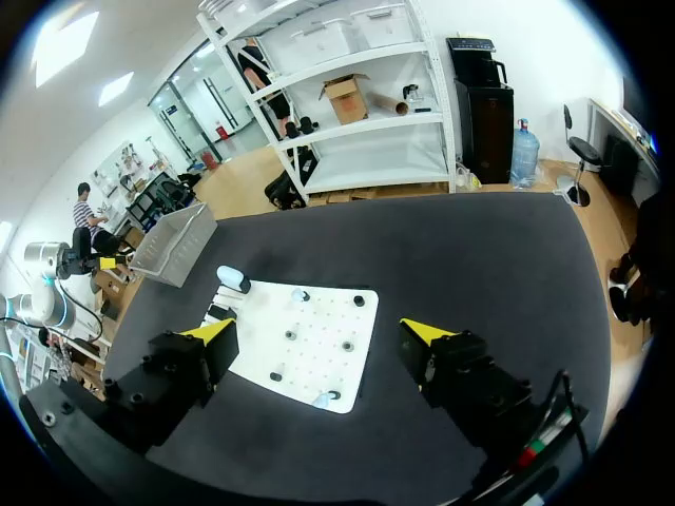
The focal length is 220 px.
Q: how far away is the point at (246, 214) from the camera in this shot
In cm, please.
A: 216.4 cm
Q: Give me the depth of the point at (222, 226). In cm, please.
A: 57.7 cm
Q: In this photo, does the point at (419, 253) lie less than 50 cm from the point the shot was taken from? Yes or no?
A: yes
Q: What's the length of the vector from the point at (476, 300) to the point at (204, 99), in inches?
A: 182.9 in
